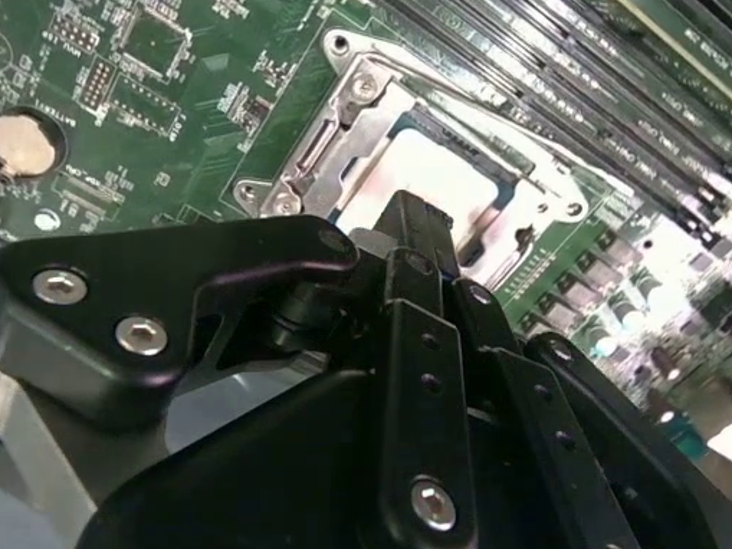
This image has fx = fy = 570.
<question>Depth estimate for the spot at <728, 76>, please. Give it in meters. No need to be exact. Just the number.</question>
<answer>0.17</answer>
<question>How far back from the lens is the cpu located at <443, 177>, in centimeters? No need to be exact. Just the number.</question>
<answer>18</answer>
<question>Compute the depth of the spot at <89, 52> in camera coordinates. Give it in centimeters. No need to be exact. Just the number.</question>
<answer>17</answer>
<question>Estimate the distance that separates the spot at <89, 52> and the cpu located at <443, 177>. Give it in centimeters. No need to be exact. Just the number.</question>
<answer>11</answer>
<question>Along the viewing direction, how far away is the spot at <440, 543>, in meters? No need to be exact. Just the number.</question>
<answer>0.06</answer>
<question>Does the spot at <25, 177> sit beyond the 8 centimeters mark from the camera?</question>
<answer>yes</answer>
